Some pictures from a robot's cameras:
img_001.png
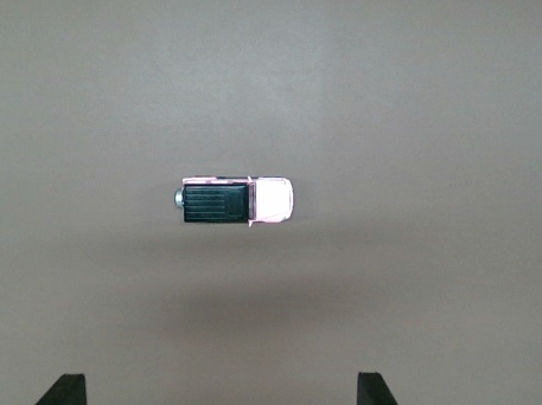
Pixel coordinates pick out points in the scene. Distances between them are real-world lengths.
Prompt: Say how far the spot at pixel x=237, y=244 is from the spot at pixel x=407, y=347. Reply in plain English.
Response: Best guess: 248 mm.

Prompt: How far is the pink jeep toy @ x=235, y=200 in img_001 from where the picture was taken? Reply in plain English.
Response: Roughly 497 mm from the viewpoint.

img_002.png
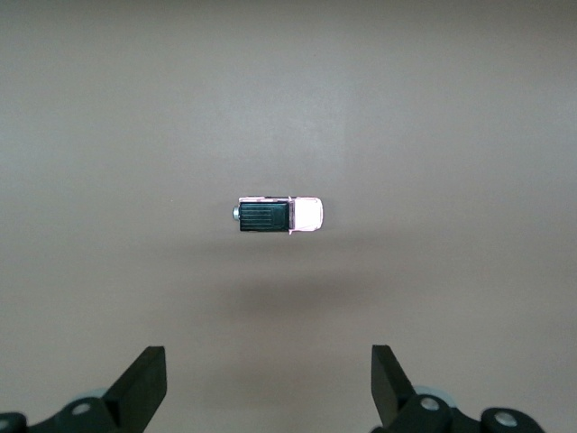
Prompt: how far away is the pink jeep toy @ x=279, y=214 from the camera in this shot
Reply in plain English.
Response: Maybe 498 mm.

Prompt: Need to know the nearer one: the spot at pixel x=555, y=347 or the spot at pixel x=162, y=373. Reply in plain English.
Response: The spot at pixel x=162, y=373 is closer.

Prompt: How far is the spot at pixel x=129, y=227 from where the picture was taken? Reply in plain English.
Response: About 550 mm from the camera.

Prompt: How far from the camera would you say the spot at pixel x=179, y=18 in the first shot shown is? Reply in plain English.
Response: The spot at pixel x=179, y=18 in the first shot shown sits about 520 mm away.

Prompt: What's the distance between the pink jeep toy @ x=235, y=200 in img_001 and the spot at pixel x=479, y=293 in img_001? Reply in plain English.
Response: They're about 324 mm apart.

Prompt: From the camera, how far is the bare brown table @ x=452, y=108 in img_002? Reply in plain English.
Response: About 527 mm.

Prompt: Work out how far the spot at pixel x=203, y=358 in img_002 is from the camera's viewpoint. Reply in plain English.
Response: 577 mm or so.

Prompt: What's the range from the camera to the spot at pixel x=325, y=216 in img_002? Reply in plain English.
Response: 548 mm or so.

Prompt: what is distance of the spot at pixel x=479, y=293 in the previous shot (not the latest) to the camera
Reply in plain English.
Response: Around 571 mm.

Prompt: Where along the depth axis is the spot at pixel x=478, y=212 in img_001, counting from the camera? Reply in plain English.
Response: 560 mm.

